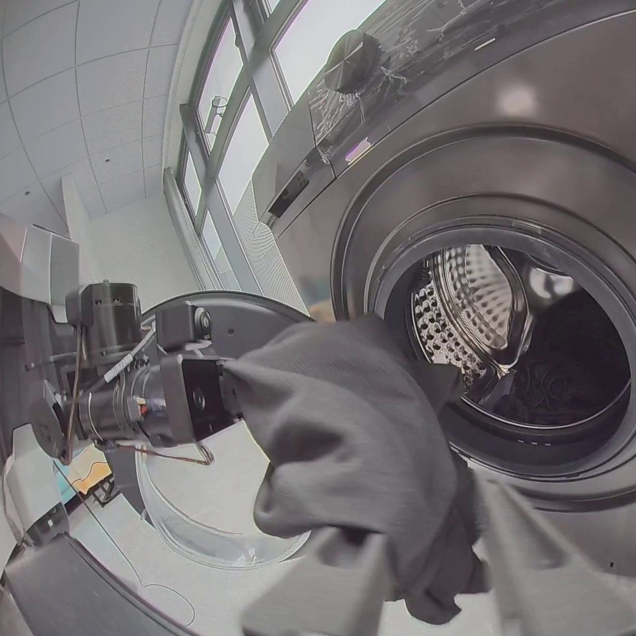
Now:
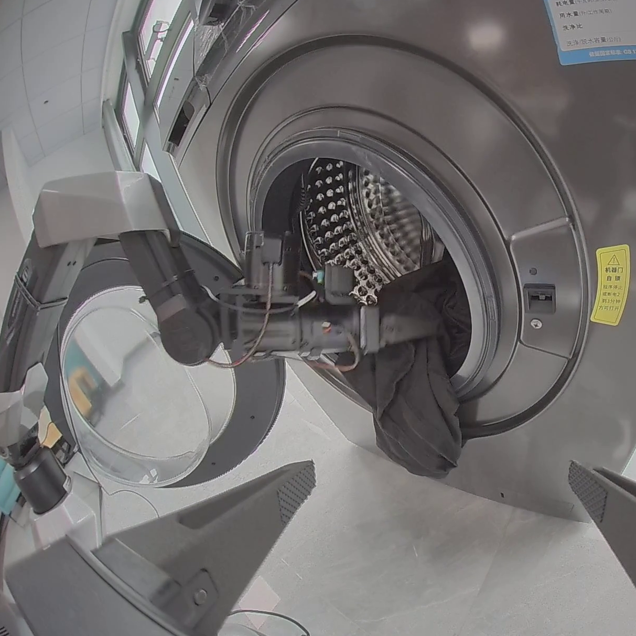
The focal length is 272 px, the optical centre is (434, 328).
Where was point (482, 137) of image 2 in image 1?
out of view
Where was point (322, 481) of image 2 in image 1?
hidden
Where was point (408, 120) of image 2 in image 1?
[590, 215]
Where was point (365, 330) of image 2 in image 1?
moved
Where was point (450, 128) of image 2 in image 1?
[633, 226]
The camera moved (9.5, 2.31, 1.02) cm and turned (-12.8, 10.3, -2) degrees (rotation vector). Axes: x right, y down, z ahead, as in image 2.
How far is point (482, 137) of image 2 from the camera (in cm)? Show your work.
In image 1: out of view, so can't triangulate
Estimated depth ≈ 13.2 cm
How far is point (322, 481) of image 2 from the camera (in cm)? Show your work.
In image 1: hidden, so can't triangulate
Estimated depth ≈ 61.2 cm
